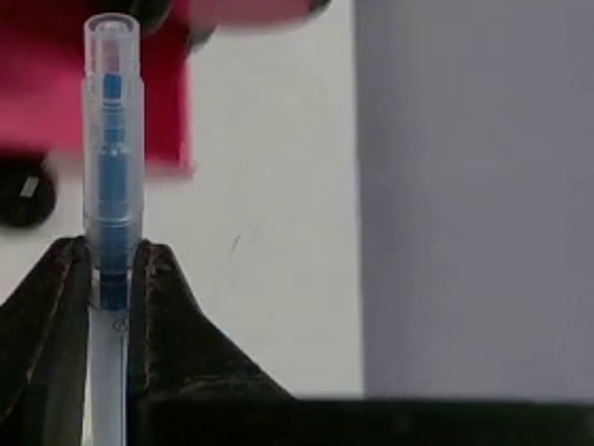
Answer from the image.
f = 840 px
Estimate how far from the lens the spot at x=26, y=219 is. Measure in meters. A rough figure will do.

Roughly 0.28m

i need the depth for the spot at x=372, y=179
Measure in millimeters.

Roughly 735mm

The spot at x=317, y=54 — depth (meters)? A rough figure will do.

Roughly 0.66m

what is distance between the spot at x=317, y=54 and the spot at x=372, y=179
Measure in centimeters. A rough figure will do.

Roughly 13cm

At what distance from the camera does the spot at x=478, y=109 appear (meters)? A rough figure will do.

Roughly 0.71m

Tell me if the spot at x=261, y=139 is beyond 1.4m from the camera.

No

